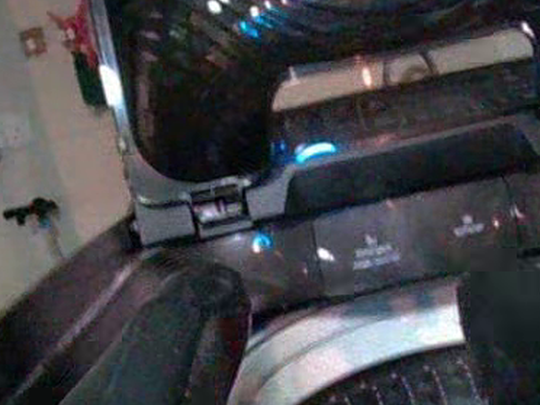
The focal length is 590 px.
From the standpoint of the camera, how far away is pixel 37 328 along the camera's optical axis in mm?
308

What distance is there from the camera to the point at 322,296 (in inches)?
22.27

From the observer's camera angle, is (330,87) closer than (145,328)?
No

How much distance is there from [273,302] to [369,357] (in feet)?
0.362

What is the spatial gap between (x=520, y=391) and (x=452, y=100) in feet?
1.608

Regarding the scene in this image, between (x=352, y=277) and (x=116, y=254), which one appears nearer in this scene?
(x=116, y=254)

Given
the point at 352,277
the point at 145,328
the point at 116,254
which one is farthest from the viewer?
the point at 352,277

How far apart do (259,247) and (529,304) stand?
0.473m

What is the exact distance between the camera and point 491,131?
526 millimetres

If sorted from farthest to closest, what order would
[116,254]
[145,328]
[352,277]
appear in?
[352,277], [116,254], [145,328]

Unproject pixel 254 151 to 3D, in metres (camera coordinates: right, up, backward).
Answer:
(-0.013, 0.043, -0.517)

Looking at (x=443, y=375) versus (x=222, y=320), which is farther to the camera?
(x=443, y=375)

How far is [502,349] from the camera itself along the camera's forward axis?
83 mm

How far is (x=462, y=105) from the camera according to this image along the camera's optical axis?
0.532 m

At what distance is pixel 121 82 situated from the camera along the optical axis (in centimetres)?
48.4

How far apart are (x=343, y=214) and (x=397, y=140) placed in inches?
3.33

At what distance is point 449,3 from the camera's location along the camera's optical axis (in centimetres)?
47.3

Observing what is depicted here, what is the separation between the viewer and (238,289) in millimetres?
91

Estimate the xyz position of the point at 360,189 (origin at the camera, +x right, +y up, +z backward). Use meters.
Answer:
(0.084, 0.012, -0.543)

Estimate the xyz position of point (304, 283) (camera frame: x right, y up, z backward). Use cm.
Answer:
(3.3, -7.8, -55.8)

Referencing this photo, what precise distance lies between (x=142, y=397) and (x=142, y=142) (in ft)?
1.462

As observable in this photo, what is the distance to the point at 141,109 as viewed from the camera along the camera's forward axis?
489mm

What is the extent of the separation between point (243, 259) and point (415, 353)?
19.7 centimetres
